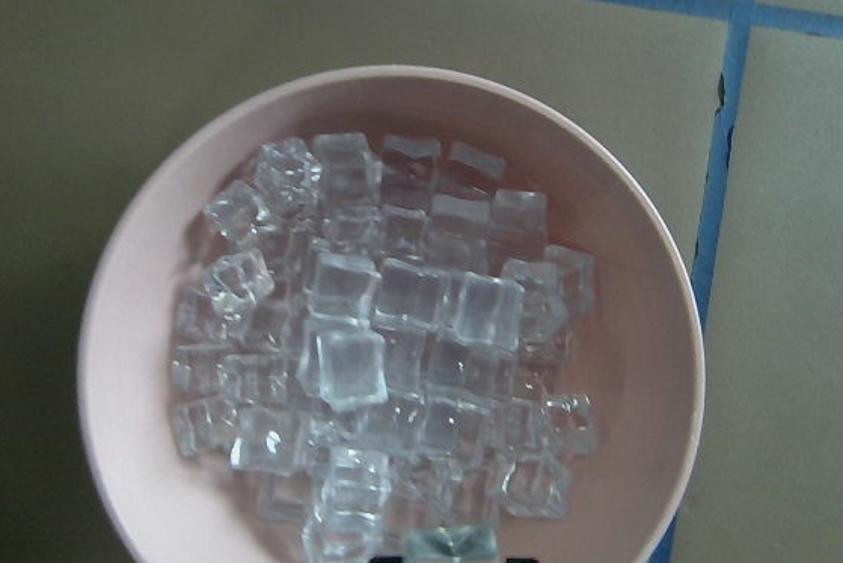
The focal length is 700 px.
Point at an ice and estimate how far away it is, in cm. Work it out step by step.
Location: (350, 353)
Edge pixels: (349, 331), (354, 408)
Span in the image = √((354 - 349)² + (408 - 331)²) = 77 px
Real span ≈ 3.0 cm
Depth = focal length × real span / span in the image = 700 × 3.0 / 77 = 27.3 cm
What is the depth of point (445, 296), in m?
0.267
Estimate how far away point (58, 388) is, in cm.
31.6
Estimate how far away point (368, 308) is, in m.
0.265
